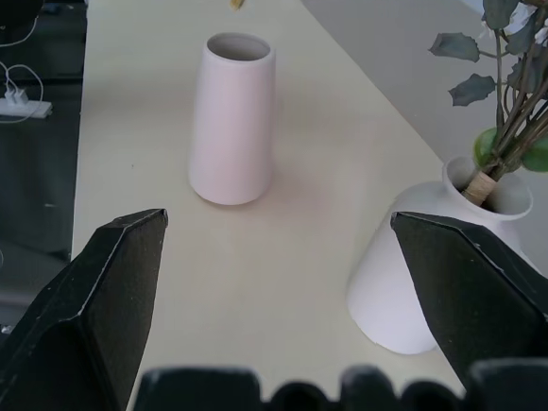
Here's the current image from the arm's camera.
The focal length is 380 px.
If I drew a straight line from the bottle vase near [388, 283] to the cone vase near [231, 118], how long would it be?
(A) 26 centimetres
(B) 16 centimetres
B
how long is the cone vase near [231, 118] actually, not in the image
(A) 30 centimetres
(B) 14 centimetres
B
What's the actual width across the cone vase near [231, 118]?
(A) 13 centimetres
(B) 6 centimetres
B
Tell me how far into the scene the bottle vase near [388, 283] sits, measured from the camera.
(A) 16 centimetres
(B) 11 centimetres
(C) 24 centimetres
C
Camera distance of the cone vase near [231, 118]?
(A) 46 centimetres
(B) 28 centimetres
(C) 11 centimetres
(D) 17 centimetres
B
